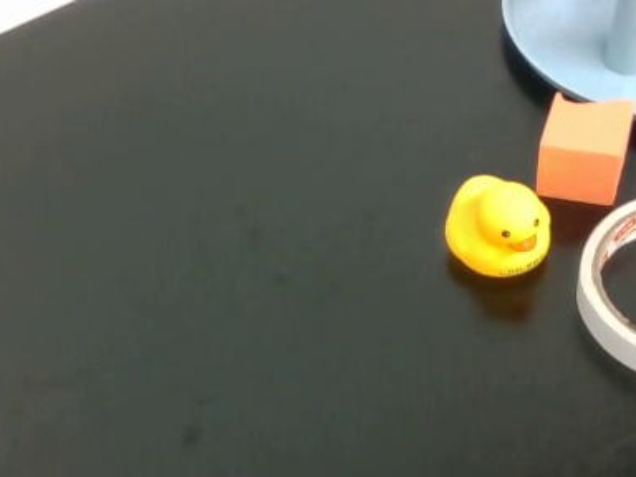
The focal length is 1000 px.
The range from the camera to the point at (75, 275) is 49.0 cm.
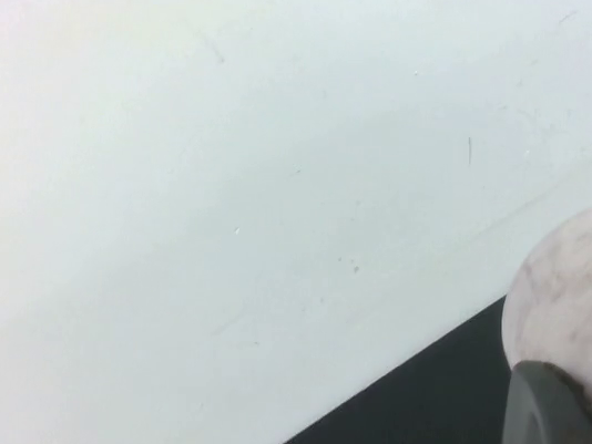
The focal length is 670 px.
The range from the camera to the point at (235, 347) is 57.0 cm.
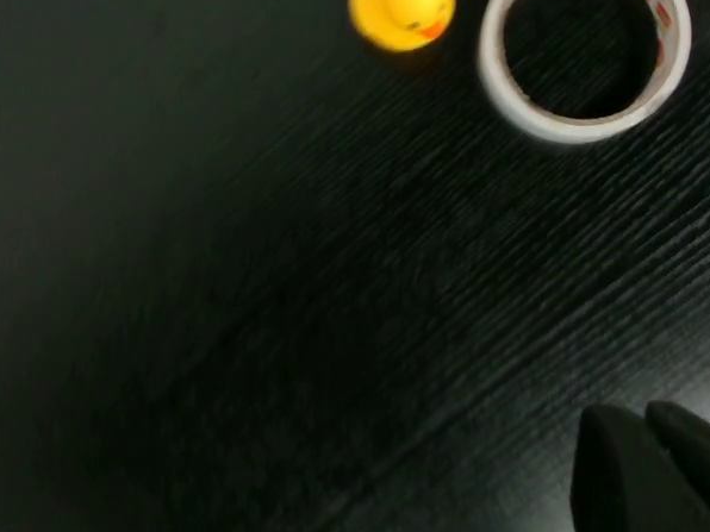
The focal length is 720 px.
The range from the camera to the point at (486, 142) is 34.4 cm.
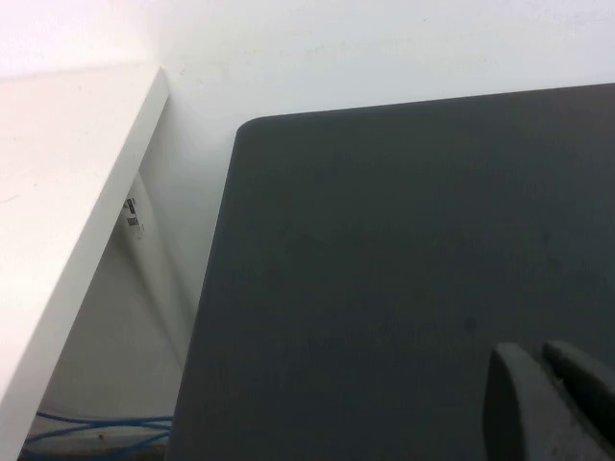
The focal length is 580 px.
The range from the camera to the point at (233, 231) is 49.7 cm.
